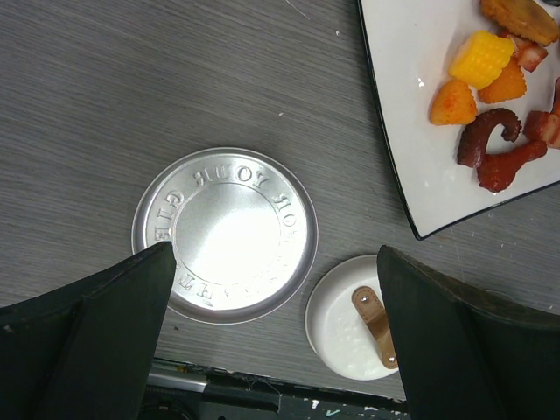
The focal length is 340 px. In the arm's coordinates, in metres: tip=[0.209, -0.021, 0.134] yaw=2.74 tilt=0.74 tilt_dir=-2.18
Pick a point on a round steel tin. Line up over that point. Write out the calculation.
Round steel tin: at (234, 212)
Where the gripper would land: (247, 208)
Error right in the image ≈ -0.010 m
Error up in the image ≈ -0.003 m
Image right, in the arm's axes = (cos(yaw), sin(yaw)) = (cos(2.74), sin(2.74)) = (-0.920, 0.391)
Image up, in the arm's axes = (-sin(yaw), cos(yaw)) = (-0.391, -0.920)
Move = error right · image right + error up · image up = -0.010 · (-0.920, 0.391) + (-0.003) · (-0.391, -0.920) = (0.010, -0.001) m
Target = tip + move = (0.209, -0.021) + (0.010, -0.001) = (0.219, -0.022) m
Length of the move = √(0.010² + (-0.001)²) = 0.010 m
Already lined up (within 0.02 m)? 0.010 < 0.02, so yes
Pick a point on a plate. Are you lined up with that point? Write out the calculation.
Plate: at (411, 48)
Where the gripper would land: (247, 208)
Error right in the image ≈ 0.120 m
Error up in the image ≈ 0.122 m
Image right, in the arm's axes = (cos(yaw), sin(yaw)) = (cos(2.74), sin(2.74)) = (-0.920, 0.391)
Image up, in the arm's axes = (-sin(yaw), cos(yaw)) = (-0.391, -0.920)
Move = error right · image right + error up · image up = 0.120 · (-0.920, 0.391) + 0.122 · (-0.391, -0.920) = (-0.158, -0.065) m
Target = tip + move = (0.209, -0.021) + (-0.158, -0.065) = (0.051, -0.086) m
Length of the move = √((-0.158)² + (-0.065)²) = 0.171 m
Lined up (within 0.02 m)? 0.171 ≥ 0.02, so no
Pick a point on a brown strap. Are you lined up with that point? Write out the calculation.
Brown strap: at (366, 302)
Where the gripper would land: (247, 208)
Error right in the image ≈ 0.092 m
Error up in the image ≈ -0.073 m
Image right, in the arm's axes = (cos(yaw), sin(yaw)) = (cos(2.74), sin(2.74)) = (-0.920, 0.391)
Image up, in the arm's axes = (-sin(yaw), cos(yaw)) = (-0.391, -0.920)
Move = error right · image right + error up · image up = 0.092 · (-0.920, 0.391) + (-0.073) · (-0.391, -0.920) = (-0.056, 0.103) m
Target = tip + move = (0.209, -0.021) + (-0.056, 0.103) = (0.153, 0.082) m
Length of the move = √((-0.056)² + 0.103²) = 0.117 m
Lined up (within 0.02 m)? 0.117 ≥ 0.02, so no
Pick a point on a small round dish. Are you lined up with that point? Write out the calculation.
Small round dish: at (339, 337)
Where the gripper would land: (247, 208)
Error right in the image ≈ 0.072 m
Error up in the image ≈ -0.102 m
Image right, in the arm's axes = (cos(yaw), sin(yaw)) = (cos(2.74), sin(2.74)) = (-0.920, 0.391)
Image up, in the arm's axes = (-sin(yaw), cos(yaw)) = (-0.391, -0.920)
Move = error right · image right + error up · image up = 0.072 · (-0.920, 0.391) + (-0.102) · (-0.391, -0.920) = (-0.026, 0.122) m
Target = tip + move = (0.209, -0.021) + (-0.026, 0.122) = (0.183, 0.101) m
Length of the move = √((-0.026)² + 0.122²) = 0.125 m
Lined up (within 0.02 m)? 0.125 ≥ 0.02, so no
